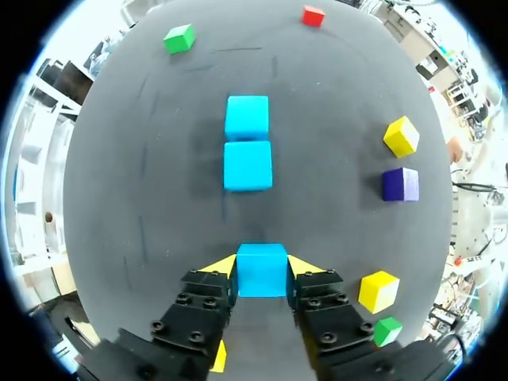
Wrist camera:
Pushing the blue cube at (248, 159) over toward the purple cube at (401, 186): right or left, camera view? right
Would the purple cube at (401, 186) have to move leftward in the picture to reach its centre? yes
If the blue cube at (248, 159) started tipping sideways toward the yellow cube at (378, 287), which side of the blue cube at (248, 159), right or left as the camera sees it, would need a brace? right
